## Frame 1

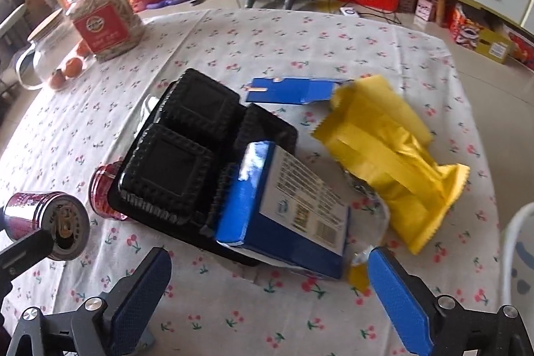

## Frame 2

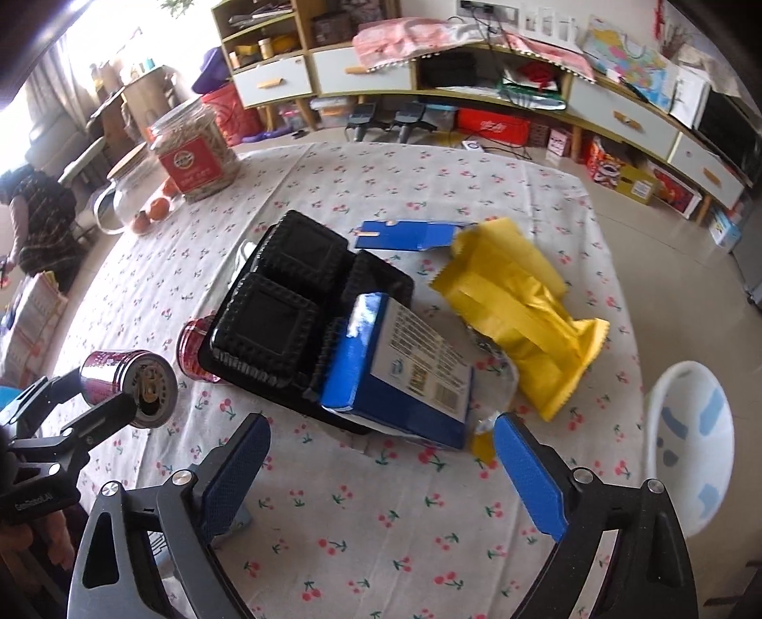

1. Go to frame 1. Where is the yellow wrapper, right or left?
right
